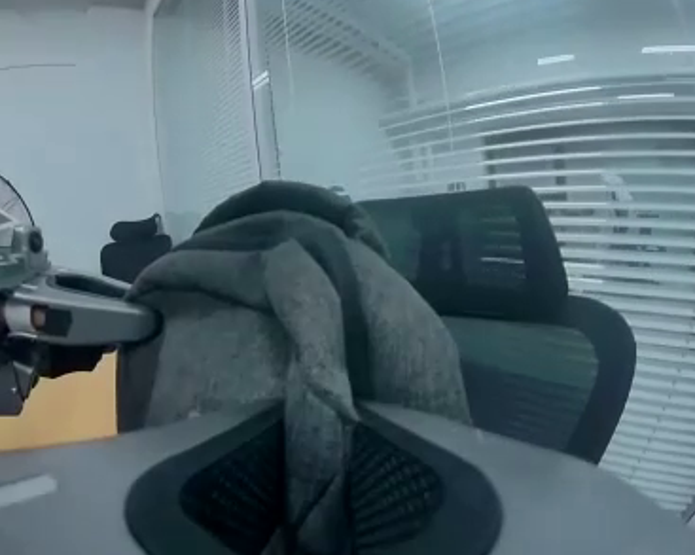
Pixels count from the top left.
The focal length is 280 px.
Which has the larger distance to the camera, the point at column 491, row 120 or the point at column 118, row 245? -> The point at column 118, row 245 is the more distant one.
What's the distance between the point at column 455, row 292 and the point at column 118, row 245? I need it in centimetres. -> I get 182.6cm.
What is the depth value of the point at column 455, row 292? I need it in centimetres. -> Estimated at 36.6cm.
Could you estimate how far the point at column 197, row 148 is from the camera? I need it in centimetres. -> 97.1cm from the camera.
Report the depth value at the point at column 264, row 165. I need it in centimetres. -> It's roughly 72.1cm from the lens.
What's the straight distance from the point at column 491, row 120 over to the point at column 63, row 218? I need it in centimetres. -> 203.1cm or so.
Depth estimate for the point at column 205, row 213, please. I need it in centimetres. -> Close to 103.9cm.
